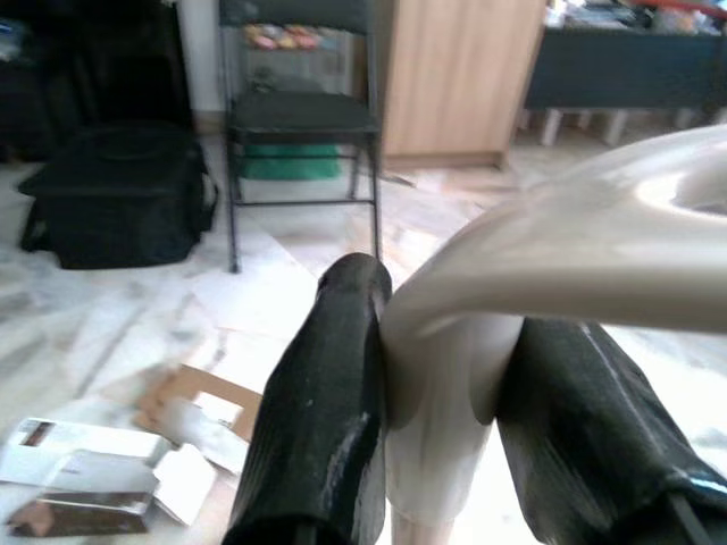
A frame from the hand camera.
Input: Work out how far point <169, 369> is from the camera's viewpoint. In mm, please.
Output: 952
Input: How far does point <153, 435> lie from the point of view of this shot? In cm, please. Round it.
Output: 79
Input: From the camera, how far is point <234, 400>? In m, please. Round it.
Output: 0.89
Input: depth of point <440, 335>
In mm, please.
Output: 62
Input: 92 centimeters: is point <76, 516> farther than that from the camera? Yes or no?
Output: no
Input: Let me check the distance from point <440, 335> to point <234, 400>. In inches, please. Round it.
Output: 36
